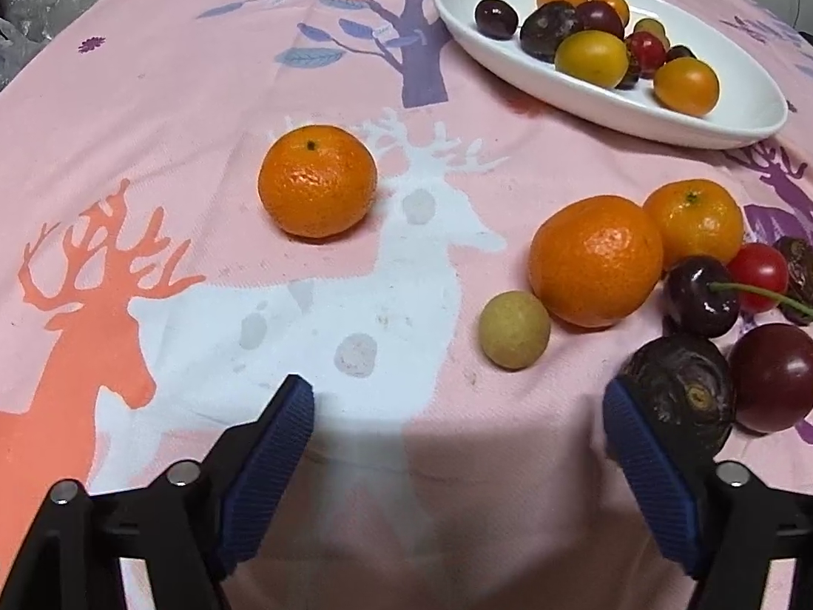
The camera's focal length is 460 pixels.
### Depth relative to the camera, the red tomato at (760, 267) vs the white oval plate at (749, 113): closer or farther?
closer

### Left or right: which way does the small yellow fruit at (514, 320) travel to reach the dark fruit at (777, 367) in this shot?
right

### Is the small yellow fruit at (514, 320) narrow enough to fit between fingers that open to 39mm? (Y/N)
Y

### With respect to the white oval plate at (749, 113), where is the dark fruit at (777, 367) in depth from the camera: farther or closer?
closer

